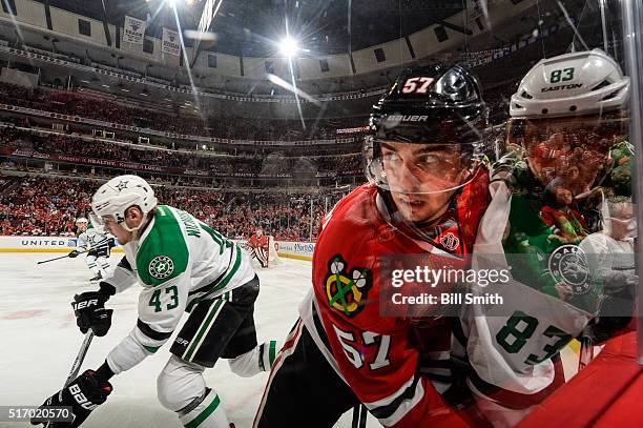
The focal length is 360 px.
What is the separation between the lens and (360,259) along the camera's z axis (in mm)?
568

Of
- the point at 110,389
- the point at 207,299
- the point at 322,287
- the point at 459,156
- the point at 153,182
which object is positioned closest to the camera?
the point at 459,156

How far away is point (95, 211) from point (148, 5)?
5.31 ft

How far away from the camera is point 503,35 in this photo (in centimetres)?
76

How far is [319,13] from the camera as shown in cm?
130

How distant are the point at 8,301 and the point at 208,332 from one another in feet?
7.03

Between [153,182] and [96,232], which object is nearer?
[153,182]

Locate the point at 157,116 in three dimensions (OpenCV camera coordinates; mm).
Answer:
(-1099, -653, 2383)

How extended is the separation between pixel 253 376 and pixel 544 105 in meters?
1.53

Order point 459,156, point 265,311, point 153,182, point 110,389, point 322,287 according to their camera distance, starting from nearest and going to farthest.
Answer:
point 459,156, point 322,287, point 110,389, point 153,182, point 265,311

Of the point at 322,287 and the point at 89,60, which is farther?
the point at 89,60

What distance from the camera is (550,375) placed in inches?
21.5

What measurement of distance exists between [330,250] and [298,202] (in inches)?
47.6

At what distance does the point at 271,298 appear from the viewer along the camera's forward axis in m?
3.01

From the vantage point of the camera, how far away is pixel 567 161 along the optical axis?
0.50 metres

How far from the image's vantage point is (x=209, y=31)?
174 centimetres

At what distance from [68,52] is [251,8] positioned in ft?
9.79

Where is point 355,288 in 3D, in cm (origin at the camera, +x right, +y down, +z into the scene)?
(5, 12, 57)

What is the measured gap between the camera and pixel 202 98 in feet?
6.49

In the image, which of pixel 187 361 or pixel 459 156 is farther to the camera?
pixel 187 361

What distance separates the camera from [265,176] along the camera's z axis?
1.70 meters

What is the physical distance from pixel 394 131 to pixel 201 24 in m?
1.72

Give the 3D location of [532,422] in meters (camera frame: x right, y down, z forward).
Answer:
(0.26, 0.26, 0.44)
